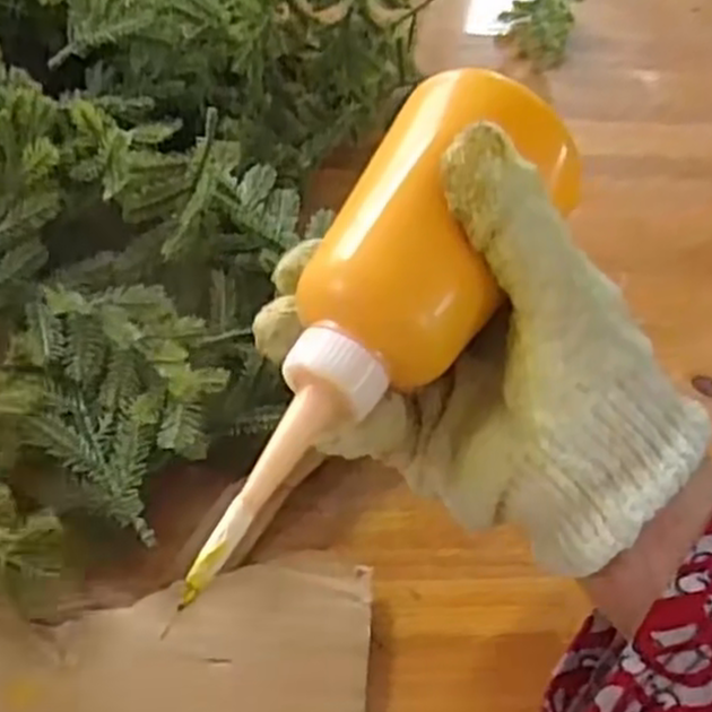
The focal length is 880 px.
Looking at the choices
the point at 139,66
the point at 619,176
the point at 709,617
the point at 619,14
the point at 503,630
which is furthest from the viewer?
the point at 619,14

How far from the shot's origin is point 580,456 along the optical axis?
0.839ft

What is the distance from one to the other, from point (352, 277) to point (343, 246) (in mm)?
10

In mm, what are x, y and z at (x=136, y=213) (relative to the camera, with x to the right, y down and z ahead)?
(-94, -61, 383)

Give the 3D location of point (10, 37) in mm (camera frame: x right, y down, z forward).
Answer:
(-183, -168, 479)

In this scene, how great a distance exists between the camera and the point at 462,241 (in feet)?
0.873

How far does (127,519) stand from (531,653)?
15.6 cm

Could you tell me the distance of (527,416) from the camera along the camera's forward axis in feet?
0.867

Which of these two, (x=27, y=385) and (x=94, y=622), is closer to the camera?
(x=94, y=622)

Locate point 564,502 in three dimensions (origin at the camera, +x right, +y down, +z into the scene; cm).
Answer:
(6.2, 4.3, 25.9)

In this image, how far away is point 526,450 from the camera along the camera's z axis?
0.263m

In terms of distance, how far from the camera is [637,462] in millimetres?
252

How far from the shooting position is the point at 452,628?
333 mm

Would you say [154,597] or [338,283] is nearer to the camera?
[338,283]

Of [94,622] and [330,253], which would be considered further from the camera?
[94,622]

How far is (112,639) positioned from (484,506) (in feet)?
0.459

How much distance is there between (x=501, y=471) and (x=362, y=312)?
0.064 meters

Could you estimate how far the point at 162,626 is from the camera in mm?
312

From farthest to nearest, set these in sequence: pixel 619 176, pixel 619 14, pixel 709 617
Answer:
pixel 619 14 > pixel 619 176 > pixel 709 617

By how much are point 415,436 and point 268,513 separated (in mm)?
88

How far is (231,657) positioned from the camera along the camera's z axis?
0.309 meters

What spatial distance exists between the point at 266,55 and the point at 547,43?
0.703 ft

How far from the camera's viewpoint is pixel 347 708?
11.93 inches
